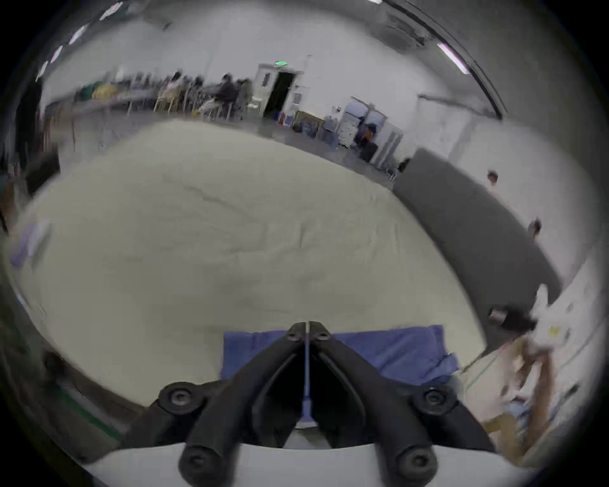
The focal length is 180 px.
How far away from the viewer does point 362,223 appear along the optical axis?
0.701 m

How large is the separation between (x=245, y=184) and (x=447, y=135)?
29.204 feet

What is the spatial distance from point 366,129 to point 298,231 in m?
7.928

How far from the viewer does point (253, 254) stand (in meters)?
0.370

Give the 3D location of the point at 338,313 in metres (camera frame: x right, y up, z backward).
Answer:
(0.070, -0.142, -0.351)

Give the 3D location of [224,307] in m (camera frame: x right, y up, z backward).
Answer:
(-0.131, -0.104, -0.265)

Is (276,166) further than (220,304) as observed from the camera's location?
Yes

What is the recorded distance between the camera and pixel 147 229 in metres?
0.288

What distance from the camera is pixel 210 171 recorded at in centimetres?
54.7

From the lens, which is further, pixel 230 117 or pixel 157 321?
pixel 230 117

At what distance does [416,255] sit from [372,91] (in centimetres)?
735.6

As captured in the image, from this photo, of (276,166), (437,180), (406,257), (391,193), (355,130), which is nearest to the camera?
(406,257)

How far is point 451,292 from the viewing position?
644 mm

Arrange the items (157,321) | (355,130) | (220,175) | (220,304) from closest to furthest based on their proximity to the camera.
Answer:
(157,321) → (220,304) → (220,175) → (355,130)

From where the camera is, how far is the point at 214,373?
0.185 meters

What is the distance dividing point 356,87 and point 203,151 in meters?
7.120

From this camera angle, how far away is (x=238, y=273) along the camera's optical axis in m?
0.322

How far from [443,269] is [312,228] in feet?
2.551

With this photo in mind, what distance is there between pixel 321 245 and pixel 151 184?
534 mm

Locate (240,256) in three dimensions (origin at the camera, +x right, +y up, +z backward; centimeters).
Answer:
(-13.1, -2.6, -35.2)

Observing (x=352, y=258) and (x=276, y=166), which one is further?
(x=276, y=166)

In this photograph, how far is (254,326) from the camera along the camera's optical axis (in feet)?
0.865

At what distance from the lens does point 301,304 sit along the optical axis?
0.331 metres
